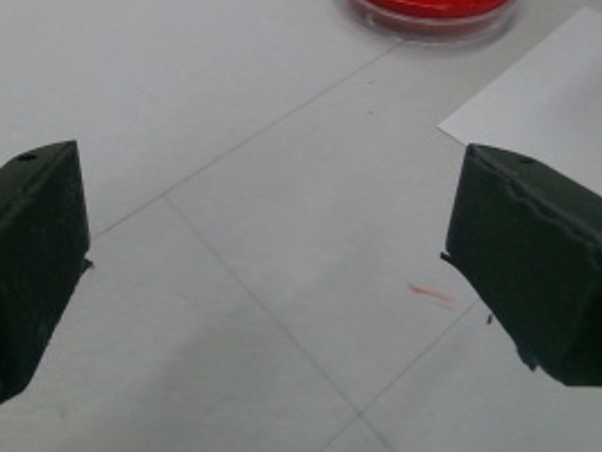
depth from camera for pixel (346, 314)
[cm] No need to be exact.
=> 15cm
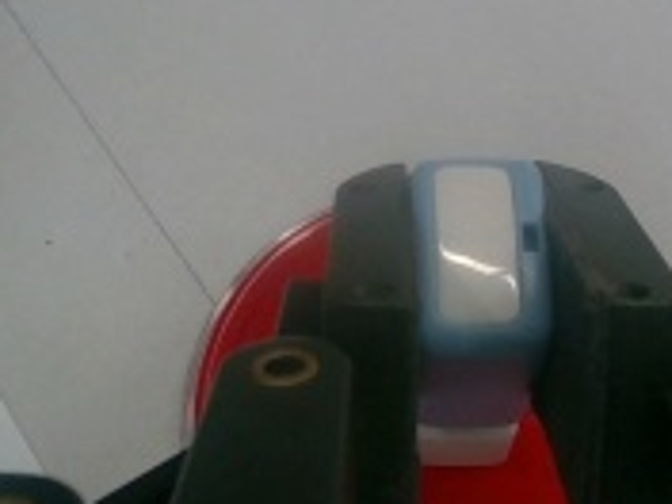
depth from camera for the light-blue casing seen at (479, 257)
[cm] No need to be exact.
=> 9cm
